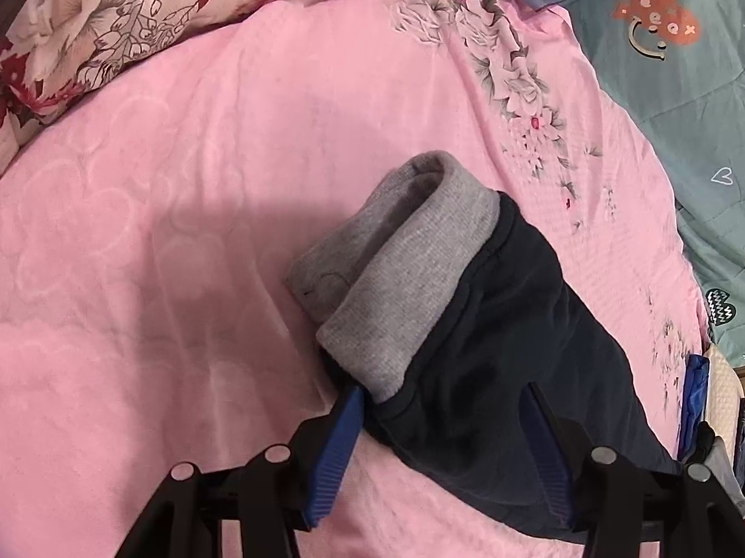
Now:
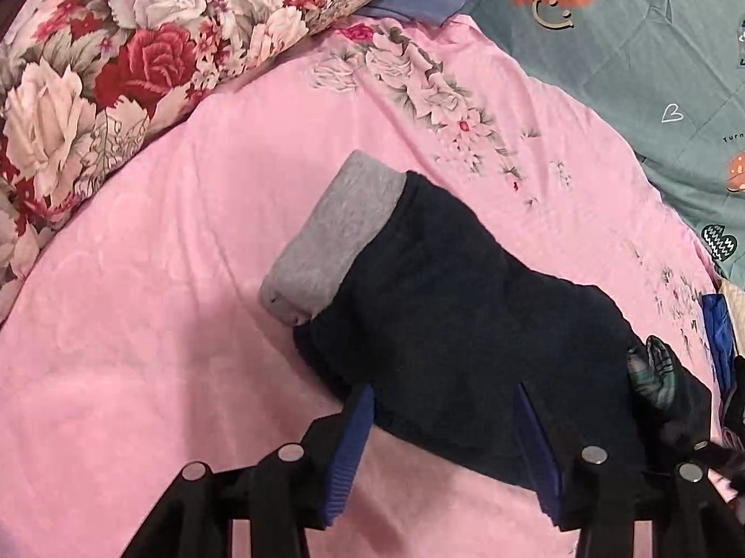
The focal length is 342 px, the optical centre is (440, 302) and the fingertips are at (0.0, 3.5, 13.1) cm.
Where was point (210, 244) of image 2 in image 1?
[234, 187]
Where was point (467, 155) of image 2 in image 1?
[532, 156]
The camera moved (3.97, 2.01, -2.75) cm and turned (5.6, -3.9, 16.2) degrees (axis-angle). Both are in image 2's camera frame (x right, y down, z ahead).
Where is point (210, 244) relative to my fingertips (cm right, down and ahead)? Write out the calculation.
Match in image 1: (234, 187)
Lens distortion: too large to triangulate
Estimated depth ≈ 15.7 cm
Right of the camera ≈ -12.8 cm
Down from the camera ≈ -3.2 cm
Offset = (right, down, depth) - fingertips = (-12.8, -3.2, 15.7) - (0.0, 3.5, 13.1) = (-12.8, -6.7, 2.6) cm
Would the fingertips close on that exact spot? no
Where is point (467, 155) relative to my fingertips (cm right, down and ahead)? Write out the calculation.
Match in image 1: (532, 156)
Lens distortion: large, but it has little effect on this depth
With the camera's turn undone = (532, 156) rotated by (-5.6, 3.9, -16.2) degrees = (514, 169)
Shift in x = 514 - 467 = 47 px
Pixels from centre = 514 - 440 = 74 px
Depth = (focal length · move right - pixels from centre · move ahead) / shift = (342 · 3.97 - 74 · (-2.75)) / 47 = (1357.74 - (-203.5)) / 47 = 1561.24 / 47 = 33.2 cm
Right of the camera ≈ 2.8 cm
Down from the camera ≈ -15.2 cm
Offset = (right, down, depth) - fingertips = (2.8, -15.2, 33.2) - (0.0, 3.5, 13.1) = (2.8, -18.7, 20.1) cm
Would the fingertips close on that exact spot? no
